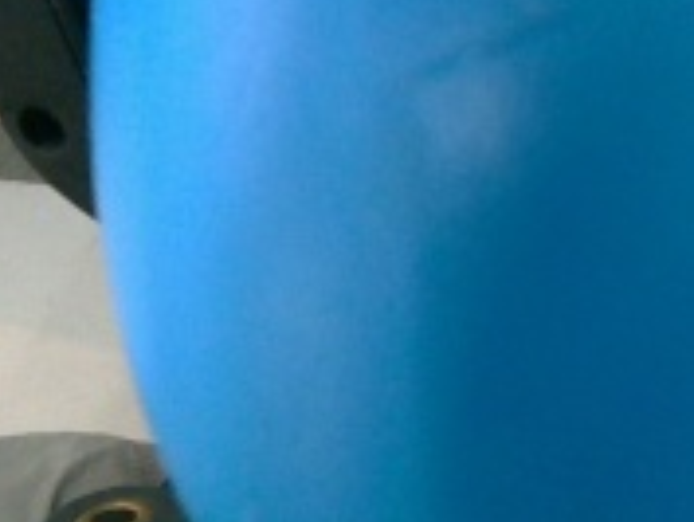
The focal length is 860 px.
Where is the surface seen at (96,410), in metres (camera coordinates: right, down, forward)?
(-0.302, 0.184, 1.093)

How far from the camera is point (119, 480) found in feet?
1.286

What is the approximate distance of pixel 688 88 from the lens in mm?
43

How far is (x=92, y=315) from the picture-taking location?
3.918 ft

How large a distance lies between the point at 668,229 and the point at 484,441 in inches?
0.63

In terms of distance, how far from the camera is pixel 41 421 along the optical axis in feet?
3.604

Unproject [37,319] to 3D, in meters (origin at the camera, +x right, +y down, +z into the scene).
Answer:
(-0.406, 0.081, 1.209)

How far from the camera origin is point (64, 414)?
43.30 inches

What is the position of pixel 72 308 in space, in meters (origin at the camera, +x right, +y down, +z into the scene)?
(-0.360, 0.065, 1.208)

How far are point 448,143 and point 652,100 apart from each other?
1.1 centimetres

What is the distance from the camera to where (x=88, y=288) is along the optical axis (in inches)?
48.26

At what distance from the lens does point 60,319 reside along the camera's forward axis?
3.941ft

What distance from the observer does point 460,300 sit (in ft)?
0.155

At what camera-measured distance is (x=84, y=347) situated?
3.810 ft
